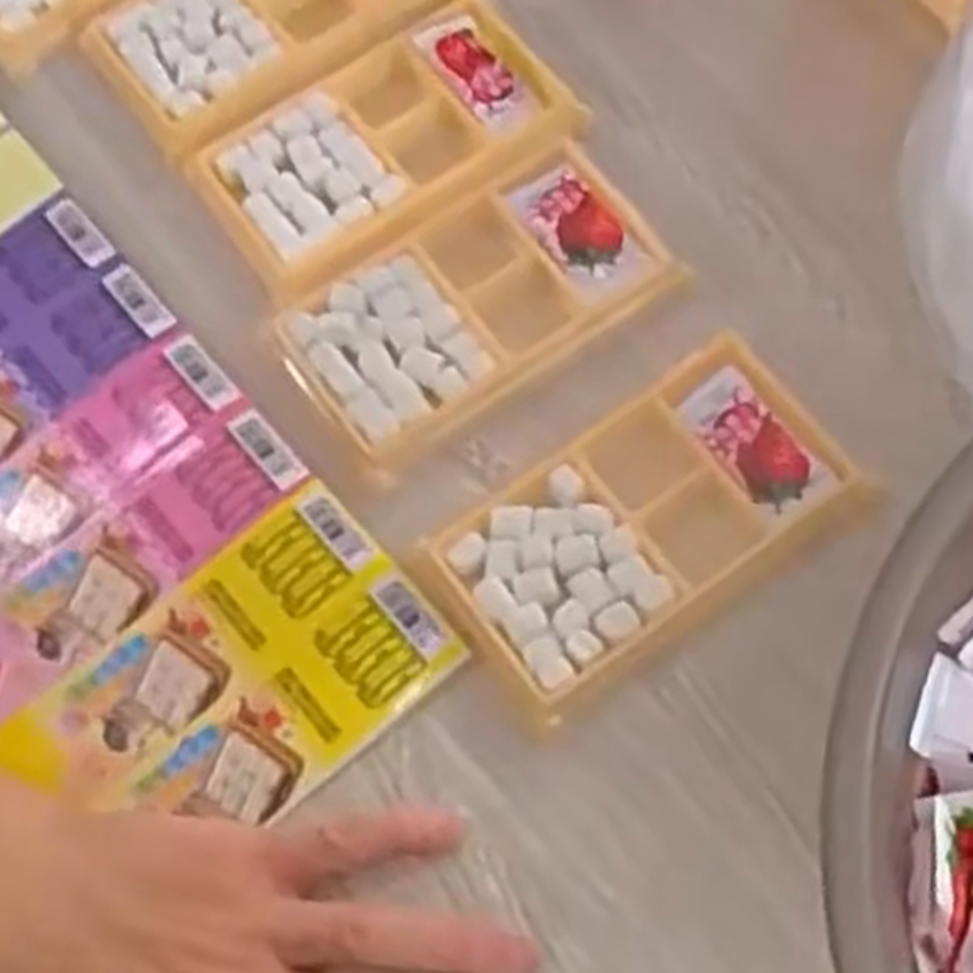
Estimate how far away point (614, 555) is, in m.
0.42
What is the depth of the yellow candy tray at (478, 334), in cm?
45.9
